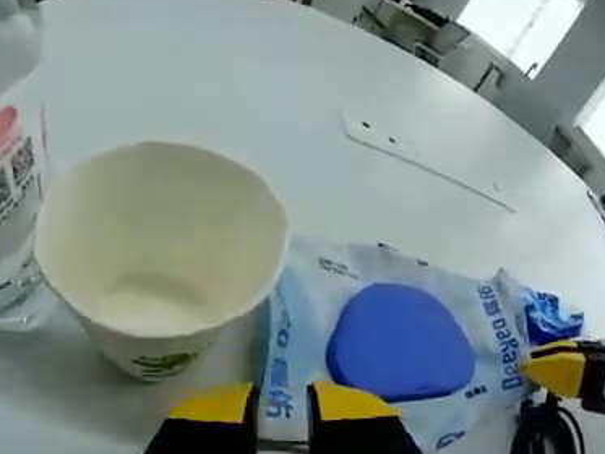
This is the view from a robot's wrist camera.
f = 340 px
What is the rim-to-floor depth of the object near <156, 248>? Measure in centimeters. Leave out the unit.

8

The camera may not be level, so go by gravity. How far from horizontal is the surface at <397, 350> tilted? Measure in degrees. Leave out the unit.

2

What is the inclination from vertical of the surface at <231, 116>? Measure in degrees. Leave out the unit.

90

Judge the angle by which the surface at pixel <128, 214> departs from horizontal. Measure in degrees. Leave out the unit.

85

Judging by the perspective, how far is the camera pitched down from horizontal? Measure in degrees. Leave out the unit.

43

